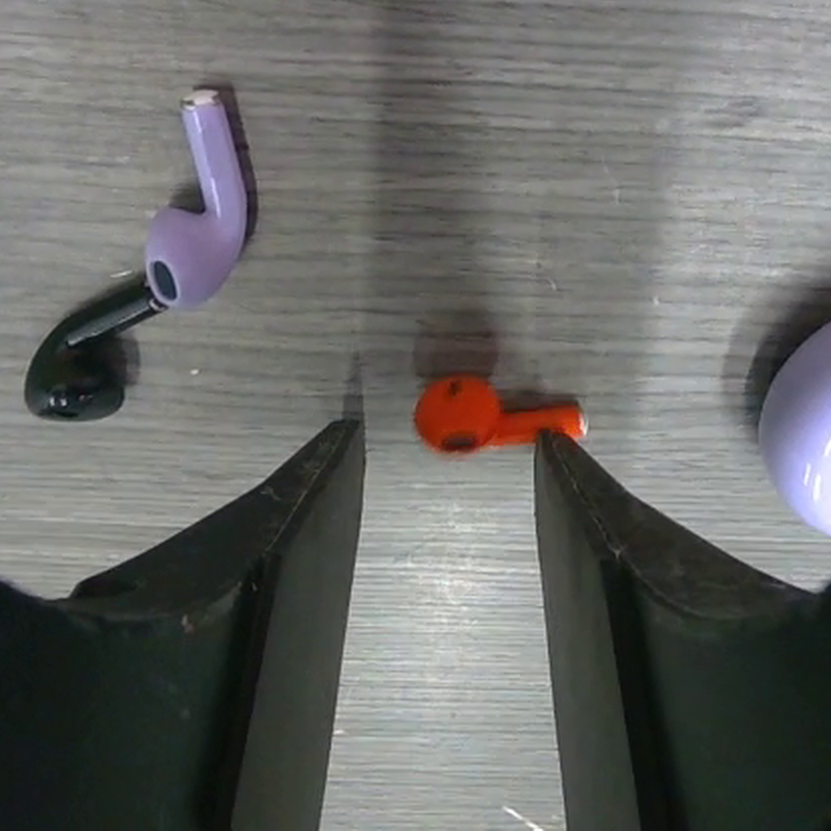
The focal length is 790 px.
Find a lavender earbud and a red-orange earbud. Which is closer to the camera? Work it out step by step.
Lavender earbud: at (195, 247), depth: about 12.0 cm
Red-orange earbud: at (462, 418), depth: about 14.0 cm
Depths: 12.0 < 14.0
Closer to the camera: lavender earbud
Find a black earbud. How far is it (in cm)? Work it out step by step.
Position in the image: (75, 380)
Opposite edges: (60, 419), (116, 290)
Apparent size = sqrt((116 - 60)^2 + (419 - 290)^2) = 141 px
Real size: about 2.5 cm
Distance from the camera = focal length * real size / apparent size = 790 * 2.5 / 141 = 14.0 cm
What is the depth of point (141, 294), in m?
0.131
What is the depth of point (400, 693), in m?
0.196
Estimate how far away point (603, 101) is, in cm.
12.0
